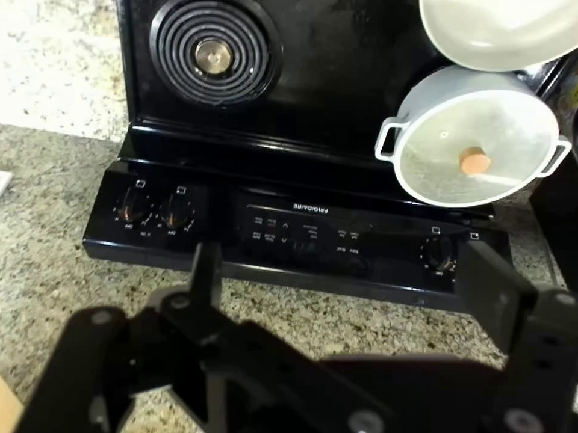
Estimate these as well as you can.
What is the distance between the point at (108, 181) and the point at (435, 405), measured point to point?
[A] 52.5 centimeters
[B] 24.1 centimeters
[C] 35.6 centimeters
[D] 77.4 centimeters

[D] 77.4 centimeters

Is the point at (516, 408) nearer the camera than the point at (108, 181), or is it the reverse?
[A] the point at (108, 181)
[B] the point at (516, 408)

[B] the point at (516, 408)

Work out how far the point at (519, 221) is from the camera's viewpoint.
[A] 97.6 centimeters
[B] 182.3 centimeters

[A] 97.6 centimeters

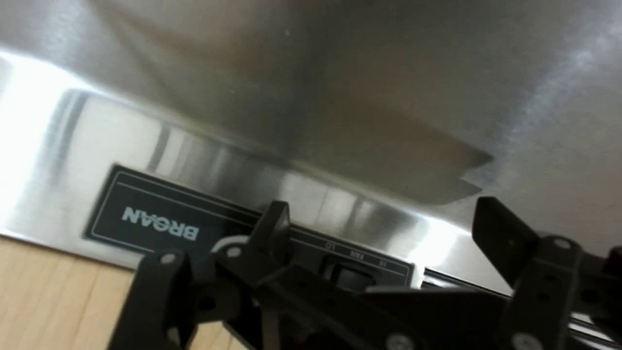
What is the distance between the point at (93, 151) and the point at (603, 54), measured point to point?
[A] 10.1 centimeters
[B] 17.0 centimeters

[B] 17.0 centimeters

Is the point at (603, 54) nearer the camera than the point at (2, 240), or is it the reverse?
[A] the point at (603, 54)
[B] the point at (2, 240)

[A] the point at (603, 54)

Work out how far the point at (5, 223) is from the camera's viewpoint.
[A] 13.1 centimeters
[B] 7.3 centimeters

[A] 13.1 centimeters

